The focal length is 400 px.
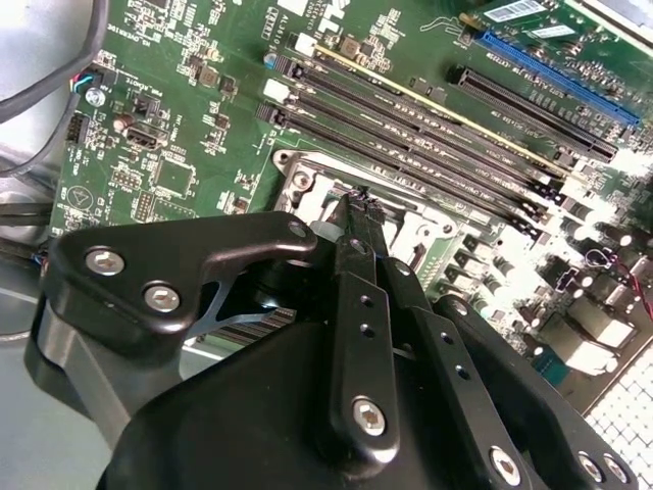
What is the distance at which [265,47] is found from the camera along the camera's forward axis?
175 mm

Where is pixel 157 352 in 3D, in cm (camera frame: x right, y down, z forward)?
(-2.9, 1.9, 6.9)

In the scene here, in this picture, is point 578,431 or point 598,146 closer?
point 578,431

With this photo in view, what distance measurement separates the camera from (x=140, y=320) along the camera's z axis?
66 millimetres

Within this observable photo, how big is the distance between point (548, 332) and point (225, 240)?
221mm

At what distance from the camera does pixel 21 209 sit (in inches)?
8.18

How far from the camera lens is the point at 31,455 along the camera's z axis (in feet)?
0.490

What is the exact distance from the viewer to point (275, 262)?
0.350 ft

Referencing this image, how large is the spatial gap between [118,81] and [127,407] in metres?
0.163

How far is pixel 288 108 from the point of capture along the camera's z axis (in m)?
0.183

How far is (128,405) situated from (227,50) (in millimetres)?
157

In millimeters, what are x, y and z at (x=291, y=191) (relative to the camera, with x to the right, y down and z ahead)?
(-17, -25, 198)

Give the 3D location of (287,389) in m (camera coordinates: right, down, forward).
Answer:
(-0.007, 0.026, 0.072)

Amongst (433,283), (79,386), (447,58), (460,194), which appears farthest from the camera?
(433,283)

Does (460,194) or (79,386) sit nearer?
(79,386)

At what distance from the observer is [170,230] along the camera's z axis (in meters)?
0.089

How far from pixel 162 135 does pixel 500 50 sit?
15.7 centimetres

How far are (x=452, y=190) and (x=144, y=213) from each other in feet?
0.515

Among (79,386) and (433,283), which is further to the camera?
(433,283)

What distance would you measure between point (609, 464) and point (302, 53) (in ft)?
0.524

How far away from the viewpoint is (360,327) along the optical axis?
85 millimetres

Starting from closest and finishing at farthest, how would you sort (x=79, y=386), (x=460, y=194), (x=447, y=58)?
(x=79, y=386) < (x=447, y=58) < (x=460, y=194)

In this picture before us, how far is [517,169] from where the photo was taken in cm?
20.1
